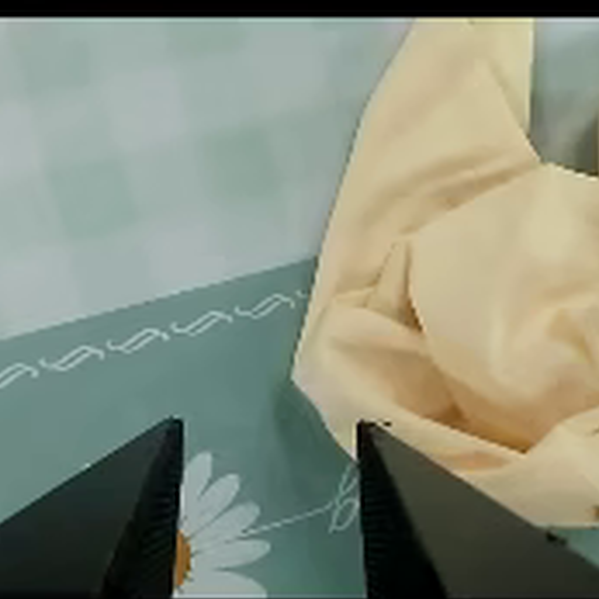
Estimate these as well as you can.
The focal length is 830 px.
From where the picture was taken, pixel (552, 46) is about 471 millimeters away.
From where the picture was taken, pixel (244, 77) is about 441 millimeters away.
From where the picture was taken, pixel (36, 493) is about 415 millimeters away.
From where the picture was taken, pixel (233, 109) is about 439 millimeters away.
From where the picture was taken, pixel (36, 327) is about 418 millimeters away.
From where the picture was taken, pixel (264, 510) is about 436 millimeters away.
